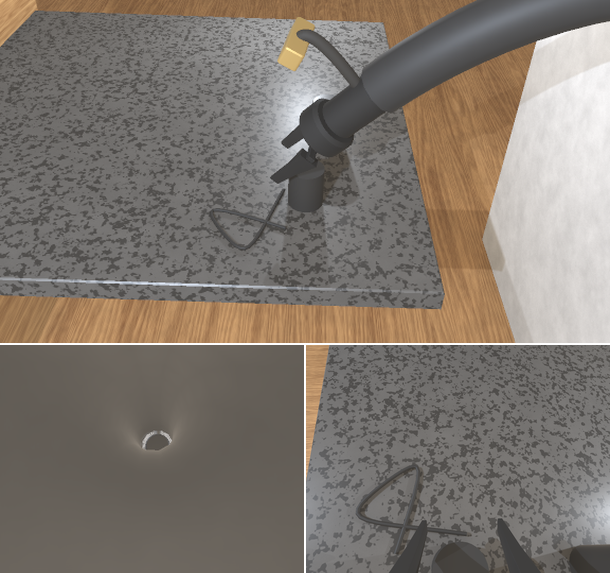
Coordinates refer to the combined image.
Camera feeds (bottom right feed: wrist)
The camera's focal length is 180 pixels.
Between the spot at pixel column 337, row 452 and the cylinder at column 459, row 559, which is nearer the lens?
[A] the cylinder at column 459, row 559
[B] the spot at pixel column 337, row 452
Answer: A
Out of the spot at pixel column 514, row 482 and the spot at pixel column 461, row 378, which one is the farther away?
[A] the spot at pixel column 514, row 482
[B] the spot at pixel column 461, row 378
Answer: B
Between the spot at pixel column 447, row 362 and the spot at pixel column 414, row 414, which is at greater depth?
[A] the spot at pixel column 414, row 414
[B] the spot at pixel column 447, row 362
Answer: B
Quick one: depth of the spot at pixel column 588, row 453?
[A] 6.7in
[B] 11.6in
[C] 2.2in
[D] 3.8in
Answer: B
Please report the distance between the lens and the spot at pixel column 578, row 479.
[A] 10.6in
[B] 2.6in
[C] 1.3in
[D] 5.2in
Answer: A
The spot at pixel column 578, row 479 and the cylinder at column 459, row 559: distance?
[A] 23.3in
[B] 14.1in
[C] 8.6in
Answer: C
